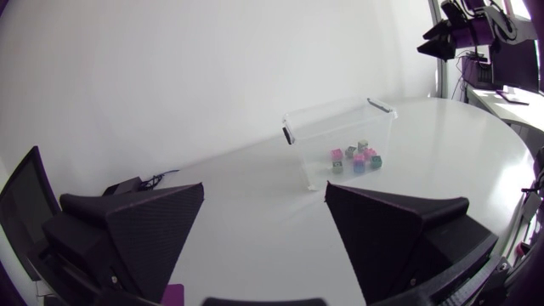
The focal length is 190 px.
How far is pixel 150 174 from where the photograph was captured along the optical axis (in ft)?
2.62

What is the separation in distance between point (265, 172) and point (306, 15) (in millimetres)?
652

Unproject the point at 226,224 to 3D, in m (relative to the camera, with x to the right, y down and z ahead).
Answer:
(-0.099, 0.228, 0.468)

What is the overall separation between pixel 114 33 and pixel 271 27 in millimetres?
667

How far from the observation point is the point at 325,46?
743mm

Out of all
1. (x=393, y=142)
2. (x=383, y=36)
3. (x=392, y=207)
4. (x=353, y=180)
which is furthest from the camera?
(x=383, y=36)

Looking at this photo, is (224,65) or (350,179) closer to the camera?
(350,179)

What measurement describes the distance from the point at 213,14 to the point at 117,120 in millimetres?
602

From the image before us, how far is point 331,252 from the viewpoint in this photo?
0.32 m

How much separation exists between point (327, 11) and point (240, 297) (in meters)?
1.01

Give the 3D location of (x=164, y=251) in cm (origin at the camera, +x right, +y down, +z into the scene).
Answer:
(-4.3, 4.9, 6.5)

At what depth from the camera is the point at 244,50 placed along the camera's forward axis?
0.69 m

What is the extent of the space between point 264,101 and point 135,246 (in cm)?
76.4

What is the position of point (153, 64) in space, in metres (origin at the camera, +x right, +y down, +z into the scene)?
(-0.435, -0.293, 0.629)

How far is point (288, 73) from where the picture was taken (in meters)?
0.76

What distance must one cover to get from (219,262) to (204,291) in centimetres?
8.4

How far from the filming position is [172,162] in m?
0.80

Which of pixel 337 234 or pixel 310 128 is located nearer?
pixel 337 234

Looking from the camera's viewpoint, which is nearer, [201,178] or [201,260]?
[201,260]

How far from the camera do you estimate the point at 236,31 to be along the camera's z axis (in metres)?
0.66

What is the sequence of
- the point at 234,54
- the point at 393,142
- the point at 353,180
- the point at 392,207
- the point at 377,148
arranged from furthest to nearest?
1. the point at 234,54
2. the point at 393,142
3. the point at 353,180
4. the point at 377,148
5. the point at 392,207

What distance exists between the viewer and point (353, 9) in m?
0.69

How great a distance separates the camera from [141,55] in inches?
23.71
